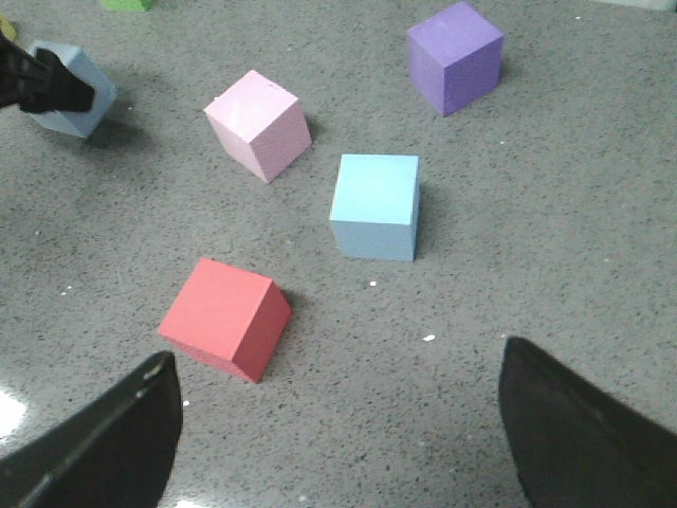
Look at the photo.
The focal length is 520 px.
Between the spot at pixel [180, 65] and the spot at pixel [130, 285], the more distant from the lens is the spot at pixel [180, 65].
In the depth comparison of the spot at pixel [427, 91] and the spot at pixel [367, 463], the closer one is the spot at pixel [367, 463].
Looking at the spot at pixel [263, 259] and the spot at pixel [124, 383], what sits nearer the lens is the spot at pixel [124, 383].
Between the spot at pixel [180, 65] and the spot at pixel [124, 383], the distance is 55.3 centimetres.
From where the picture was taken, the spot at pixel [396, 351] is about 38.5 centimetres away.
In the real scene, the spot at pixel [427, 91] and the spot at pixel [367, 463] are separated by 32.6 centimetres, point to point.
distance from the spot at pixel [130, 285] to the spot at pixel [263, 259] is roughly 11.8 centimetres
